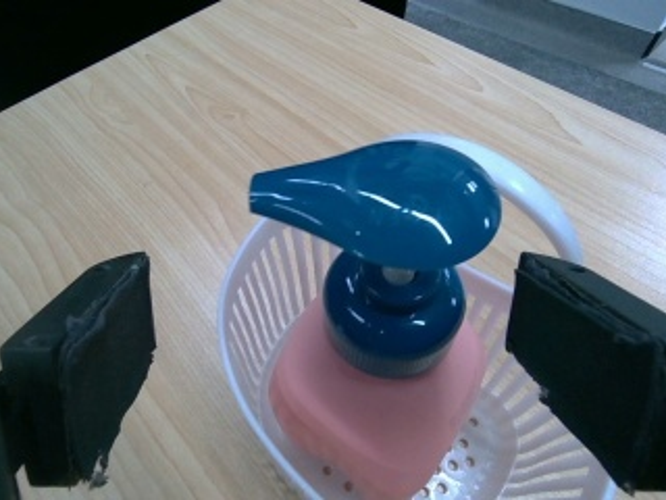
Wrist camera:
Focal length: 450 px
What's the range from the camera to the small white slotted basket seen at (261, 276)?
approx. 18.9cm

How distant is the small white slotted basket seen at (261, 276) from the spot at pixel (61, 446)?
approx. 13.0cm

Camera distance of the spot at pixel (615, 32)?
approx. 139.5cm

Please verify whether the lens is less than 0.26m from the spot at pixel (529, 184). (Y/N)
Y

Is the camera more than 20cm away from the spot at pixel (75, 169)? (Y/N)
Y

